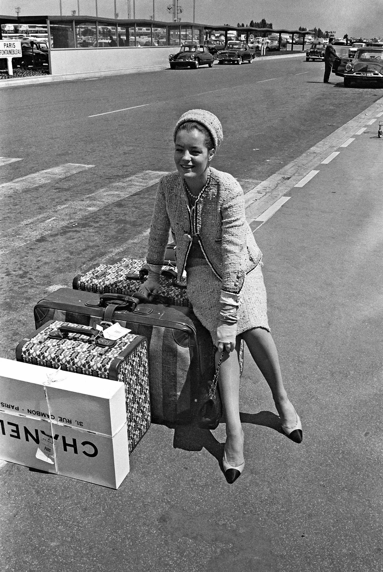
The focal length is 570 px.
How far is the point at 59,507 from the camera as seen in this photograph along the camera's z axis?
2650mm

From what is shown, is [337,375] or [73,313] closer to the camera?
[73,313]

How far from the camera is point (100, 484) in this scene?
279cm

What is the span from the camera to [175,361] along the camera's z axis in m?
3.02

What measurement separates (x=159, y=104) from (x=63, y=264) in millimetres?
13737

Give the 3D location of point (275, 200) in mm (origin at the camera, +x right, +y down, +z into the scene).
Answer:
(1153, -1175, 7871)

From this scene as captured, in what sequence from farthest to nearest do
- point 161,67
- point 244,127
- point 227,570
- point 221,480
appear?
point 161,67 → point 244,127 → point 221,480 → point 227,570

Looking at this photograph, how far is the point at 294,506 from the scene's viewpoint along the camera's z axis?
8.75 ft

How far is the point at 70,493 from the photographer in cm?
275

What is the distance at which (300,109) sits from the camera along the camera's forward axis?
56.9 feet

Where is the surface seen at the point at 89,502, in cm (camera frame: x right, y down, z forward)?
(-48, 102, 268)

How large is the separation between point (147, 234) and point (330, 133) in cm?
827

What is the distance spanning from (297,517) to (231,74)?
35.1 metres

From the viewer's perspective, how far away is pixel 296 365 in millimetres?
3871

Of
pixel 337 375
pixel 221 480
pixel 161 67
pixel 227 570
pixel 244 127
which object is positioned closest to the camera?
pixel 227 570

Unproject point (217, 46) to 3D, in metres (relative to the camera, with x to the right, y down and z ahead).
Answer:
(3.00, -27.88, 66.44)

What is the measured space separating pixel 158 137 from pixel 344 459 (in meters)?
10.3

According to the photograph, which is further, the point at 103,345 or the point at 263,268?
the point at 263,268

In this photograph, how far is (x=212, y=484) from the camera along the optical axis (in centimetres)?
281

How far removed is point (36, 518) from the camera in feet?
8.49

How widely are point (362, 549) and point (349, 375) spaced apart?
1.45 m

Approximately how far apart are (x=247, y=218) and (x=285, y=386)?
3837mm

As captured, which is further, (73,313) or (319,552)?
(73,313)
